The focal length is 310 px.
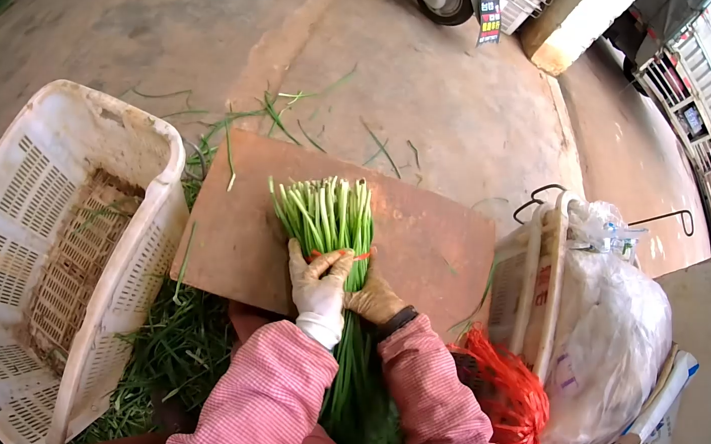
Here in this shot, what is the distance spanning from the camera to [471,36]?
1.503m

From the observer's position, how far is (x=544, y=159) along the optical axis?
4.288ft

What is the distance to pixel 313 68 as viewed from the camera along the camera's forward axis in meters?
1.058

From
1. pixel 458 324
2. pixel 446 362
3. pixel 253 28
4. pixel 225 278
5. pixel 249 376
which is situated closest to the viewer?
pixel 249 376

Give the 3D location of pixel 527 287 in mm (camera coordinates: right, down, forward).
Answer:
(364, 131, 565)

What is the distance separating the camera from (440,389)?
31.5 cm

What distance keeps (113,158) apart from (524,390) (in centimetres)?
101.9

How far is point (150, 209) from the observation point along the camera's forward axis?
14.97 inches

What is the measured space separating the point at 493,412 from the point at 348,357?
1.024 ft

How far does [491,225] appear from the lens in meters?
0.645

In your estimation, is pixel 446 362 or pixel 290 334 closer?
pixel 290 334

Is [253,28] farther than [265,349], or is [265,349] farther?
[253,28]

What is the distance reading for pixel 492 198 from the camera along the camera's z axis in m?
1.086

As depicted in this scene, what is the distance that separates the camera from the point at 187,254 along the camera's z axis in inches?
17.45

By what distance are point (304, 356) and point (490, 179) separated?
1.059 metres

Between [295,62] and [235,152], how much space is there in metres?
0.713

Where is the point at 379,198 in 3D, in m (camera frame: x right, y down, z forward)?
(0.044, -0.043, 0.575)

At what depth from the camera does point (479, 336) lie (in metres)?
0.524

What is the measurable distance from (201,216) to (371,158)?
623 mm

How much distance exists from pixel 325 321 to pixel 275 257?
0.644 ft

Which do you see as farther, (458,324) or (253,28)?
(253,28)

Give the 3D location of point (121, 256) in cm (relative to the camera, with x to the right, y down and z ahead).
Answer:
(-33.2, 4.5, 34.5)

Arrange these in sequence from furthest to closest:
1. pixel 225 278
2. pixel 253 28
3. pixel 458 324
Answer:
pixel 253 28 > pixel 458 324 > pixel 225 278
